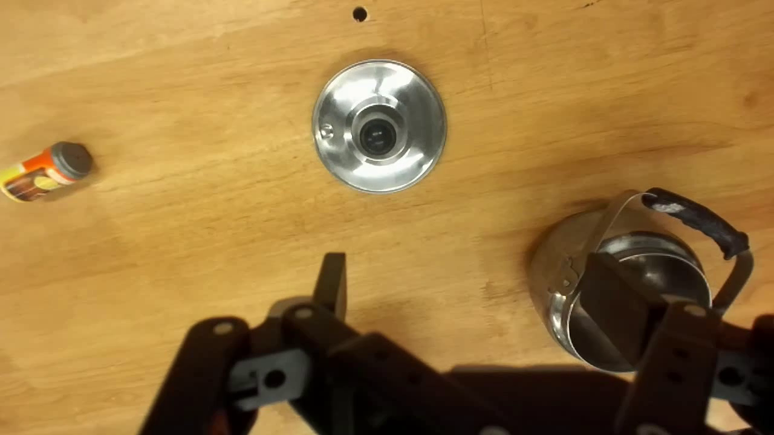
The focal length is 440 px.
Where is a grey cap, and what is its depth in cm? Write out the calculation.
Position in the image: (74, 161)
Edge pixels: (58, 169), (85, 148)
Span in pixels = sqrt((85 - 58)^2 + (169 - 148)^2) = 34 px
Physical span ≈ 2.5 cm
Distance from the camera = focal length * physical span / span in pixels = 440 * 2.5 / 34 = 32.4 cm
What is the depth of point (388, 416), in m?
0.08
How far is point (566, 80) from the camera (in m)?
0.31
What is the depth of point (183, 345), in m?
0.10
